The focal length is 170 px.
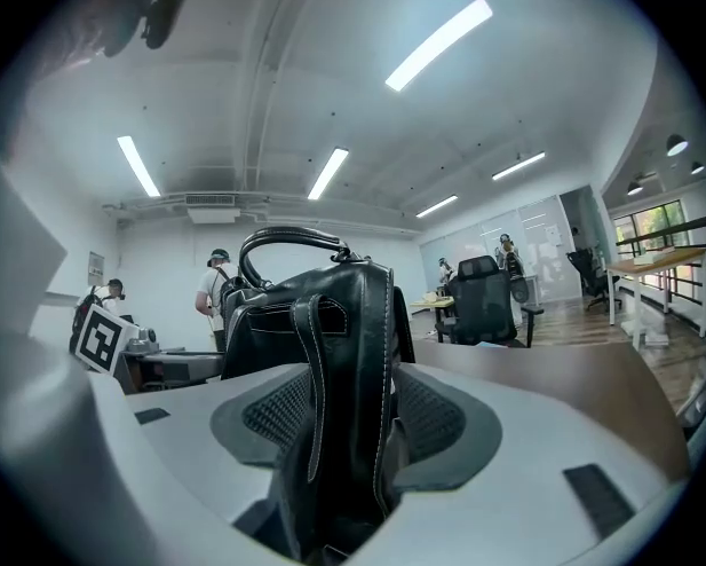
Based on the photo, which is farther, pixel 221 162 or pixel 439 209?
pixel 439 209

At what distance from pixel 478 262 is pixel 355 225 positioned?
3304 millimetres

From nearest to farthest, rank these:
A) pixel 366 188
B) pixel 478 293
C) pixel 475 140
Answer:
pixel 478 293 < pixel 475 140 < pixel 366 188

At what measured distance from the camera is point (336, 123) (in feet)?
7.133

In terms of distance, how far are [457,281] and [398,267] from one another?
395.2 centimetres

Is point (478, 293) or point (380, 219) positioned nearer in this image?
point (478, 293)

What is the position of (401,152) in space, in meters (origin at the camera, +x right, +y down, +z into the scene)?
(1.029, -2.768, 3.072)

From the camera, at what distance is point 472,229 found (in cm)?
434.2

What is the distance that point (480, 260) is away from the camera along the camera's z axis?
1289 millimetres

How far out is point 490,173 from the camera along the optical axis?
349.0 centimetres

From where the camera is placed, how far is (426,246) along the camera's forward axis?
5.619 metres

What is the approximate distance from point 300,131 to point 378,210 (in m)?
3.027

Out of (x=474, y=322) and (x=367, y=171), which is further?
(x=367, y=171)

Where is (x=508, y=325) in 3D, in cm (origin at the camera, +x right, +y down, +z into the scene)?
(125.8, 35.6, 109.9)

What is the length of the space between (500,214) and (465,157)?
5.858 feet

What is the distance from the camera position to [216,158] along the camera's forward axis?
2009 millimetres

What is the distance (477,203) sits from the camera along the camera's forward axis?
404.5 cm

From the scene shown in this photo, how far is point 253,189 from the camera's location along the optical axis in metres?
3.056

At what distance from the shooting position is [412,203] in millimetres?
5193

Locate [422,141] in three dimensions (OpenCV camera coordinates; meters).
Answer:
(1.424, -2.868, 2.756)

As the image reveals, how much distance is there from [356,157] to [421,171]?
1822mm

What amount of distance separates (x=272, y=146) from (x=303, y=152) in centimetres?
58.5

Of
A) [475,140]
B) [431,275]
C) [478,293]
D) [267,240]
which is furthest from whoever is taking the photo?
[431,275]
